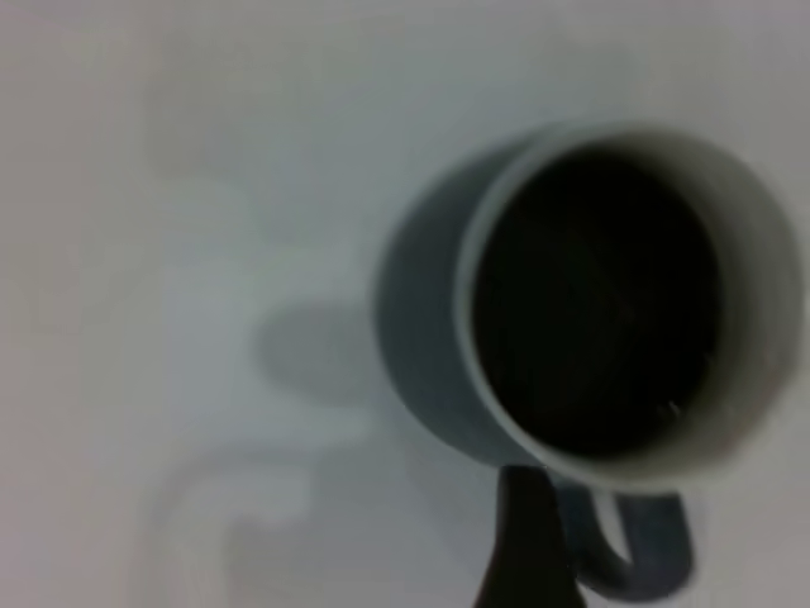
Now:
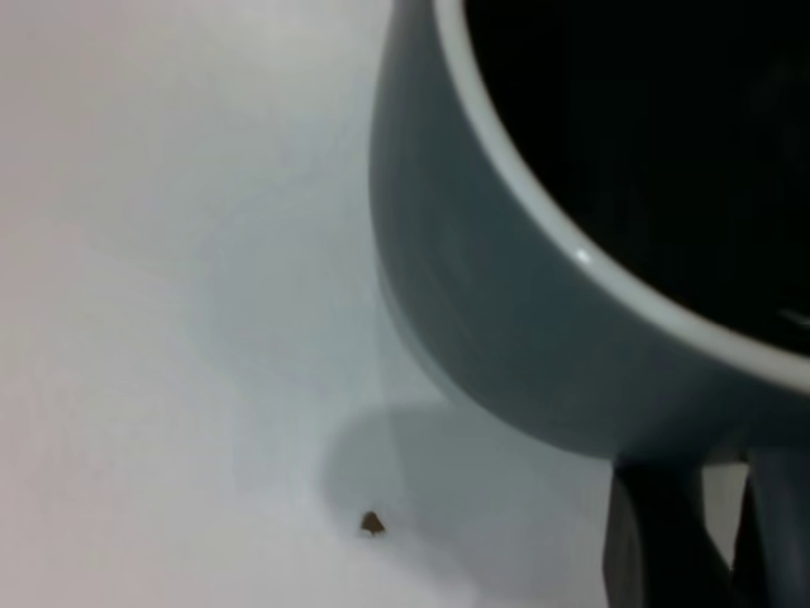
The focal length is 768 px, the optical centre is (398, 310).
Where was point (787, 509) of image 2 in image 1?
on the gripper
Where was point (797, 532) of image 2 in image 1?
on the gripper
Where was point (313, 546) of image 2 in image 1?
out of view
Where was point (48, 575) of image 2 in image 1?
out of view
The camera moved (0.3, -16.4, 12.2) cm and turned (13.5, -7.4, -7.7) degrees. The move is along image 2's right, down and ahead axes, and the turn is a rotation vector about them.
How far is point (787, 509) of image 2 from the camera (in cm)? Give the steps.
Same point in image 1: it moves with the camera, so can't triangulate
Depth ≈ 11.3 cm
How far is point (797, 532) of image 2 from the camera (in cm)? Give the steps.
Same point in image 1: it moves with the camera, so can't triangulate
Depth ≈ 11.1 cm
